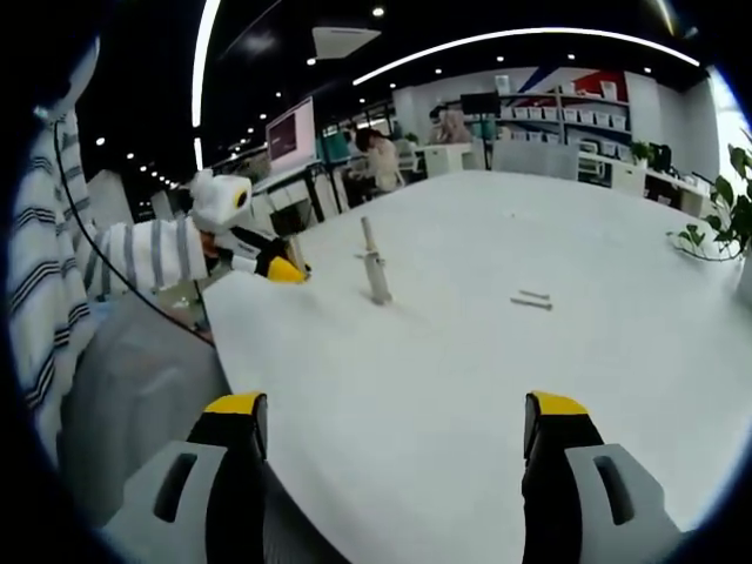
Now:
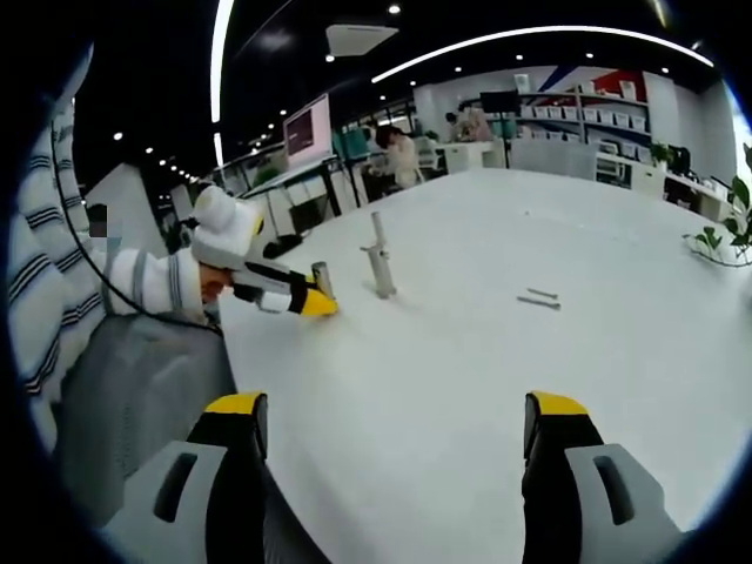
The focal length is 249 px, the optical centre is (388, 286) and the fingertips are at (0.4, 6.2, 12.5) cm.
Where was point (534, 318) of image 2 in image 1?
[526, 319]
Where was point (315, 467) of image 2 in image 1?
[313, 465]
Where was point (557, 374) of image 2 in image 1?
[552, 373]
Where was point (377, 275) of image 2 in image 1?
[373, 282]
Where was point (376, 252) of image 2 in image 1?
[372, 259]
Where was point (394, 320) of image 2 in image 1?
[388, 324]
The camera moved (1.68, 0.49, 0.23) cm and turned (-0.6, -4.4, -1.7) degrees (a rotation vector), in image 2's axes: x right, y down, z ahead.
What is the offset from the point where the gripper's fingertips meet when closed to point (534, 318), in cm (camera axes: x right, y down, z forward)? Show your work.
Same point in image 1: (526, 319)
Lens distortion: significant, but it mostly cancels in the depth
Without the rotation = (526, 319) rotated by (0.6, 4.4, 1.7) degrees = (551, 322)
Parallax in x = 551 - 534 = 17 px
Pixels from centre = 551 - 388 = 163 px
Depth = (focal length · move right - pixels from centre · move ahead) / parallax = (249 · 1.68 - 163 · 0.23) / 17 = (418.32 - 37.49) / 17 = 380.83 / 17 = 22.4 cm
Right of the camera ≈ 15.1 cm
Down from the camera ≈ 3.3 cm
From the fingertips = (right, down, depth) - fingertips = (15.1, 3.3, 22.4) - (0.4, 6.2, 12.5) = (14.7, -2.9, 9.9) cm
Is that point where the fingertips would close? no
